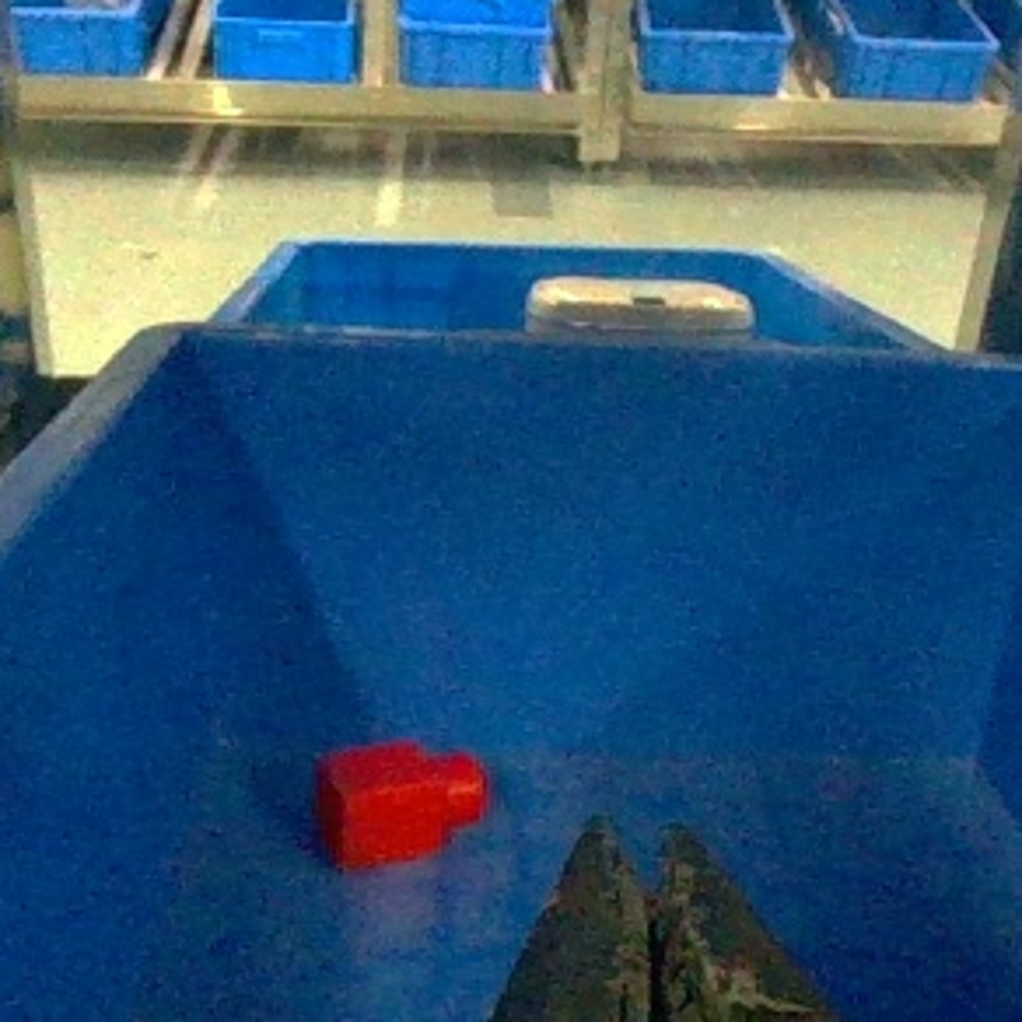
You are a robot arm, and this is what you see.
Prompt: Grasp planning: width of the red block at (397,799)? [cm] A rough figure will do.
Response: 4

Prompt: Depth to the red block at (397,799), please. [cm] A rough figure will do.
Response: 49

